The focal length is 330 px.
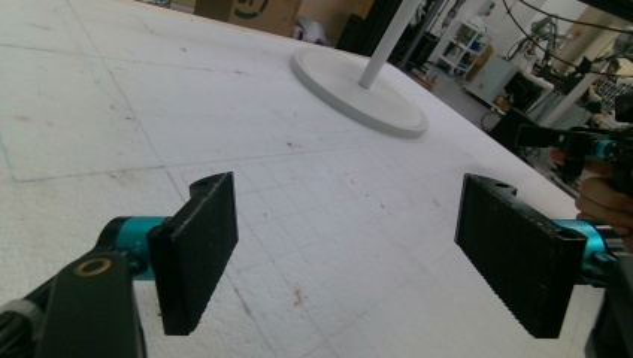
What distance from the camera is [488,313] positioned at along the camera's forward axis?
21.6 cm

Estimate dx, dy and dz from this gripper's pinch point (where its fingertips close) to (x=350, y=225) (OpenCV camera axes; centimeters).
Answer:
(1.3, 2.5, 10.8)

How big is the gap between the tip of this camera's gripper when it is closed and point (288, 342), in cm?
7.3

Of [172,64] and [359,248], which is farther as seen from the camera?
[172,64]

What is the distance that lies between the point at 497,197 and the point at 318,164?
0.187m

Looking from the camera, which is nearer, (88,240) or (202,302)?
(202,302)

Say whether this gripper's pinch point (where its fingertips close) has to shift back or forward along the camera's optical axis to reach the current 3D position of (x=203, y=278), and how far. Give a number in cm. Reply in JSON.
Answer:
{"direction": "back", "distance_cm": 3.7}

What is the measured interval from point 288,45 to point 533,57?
4689 mm

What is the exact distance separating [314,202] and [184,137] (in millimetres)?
97

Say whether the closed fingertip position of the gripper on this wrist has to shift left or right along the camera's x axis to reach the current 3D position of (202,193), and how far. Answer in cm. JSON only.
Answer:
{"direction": "left", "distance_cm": 3.9}

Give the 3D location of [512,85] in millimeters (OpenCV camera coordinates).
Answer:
(2483, -1182, 4079)

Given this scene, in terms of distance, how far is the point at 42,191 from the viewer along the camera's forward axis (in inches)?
5.68

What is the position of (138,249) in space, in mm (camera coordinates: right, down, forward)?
(-39, 15, 70)

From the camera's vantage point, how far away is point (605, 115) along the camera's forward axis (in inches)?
111.11

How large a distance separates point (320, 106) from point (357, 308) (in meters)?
0.239

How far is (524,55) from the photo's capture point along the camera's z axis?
4.094 meters

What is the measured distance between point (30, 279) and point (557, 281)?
16.2cm

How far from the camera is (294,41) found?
1.700 feet

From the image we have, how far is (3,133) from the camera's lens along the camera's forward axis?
158 millimetres

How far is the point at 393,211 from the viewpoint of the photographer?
260mm

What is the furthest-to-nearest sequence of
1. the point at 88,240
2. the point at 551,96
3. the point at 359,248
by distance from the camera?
1. the point at 551,96
2. the point at 359,248
3. the point at 88,240

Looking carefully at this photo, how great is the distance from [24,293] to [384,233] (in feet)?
0.631

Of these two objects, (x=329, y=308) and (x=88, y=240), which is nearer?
(x=88, y=240)

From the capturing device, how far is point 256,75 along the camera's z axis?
348 millimetres

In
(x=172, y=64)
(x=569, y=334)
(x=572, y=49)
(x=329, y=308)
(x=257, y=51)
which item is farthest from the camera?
(x=572, y=49)

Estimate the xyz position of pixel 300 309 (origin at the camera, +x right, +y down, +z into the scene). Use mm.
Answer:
(-8, 63, 156)

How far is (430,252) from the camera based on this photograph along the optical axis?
9.41 inches
